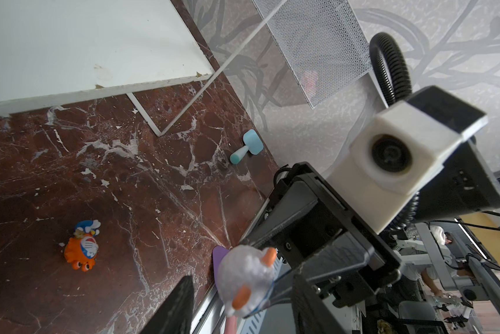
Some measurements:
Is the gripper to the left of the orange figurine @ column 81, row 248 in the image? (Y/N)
N
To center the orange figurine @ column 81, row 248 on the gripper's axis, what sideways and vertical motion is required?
0.169 m to the left and 0.071 m down.
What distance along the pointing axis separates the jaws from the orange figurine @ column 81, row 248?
0.093 m.
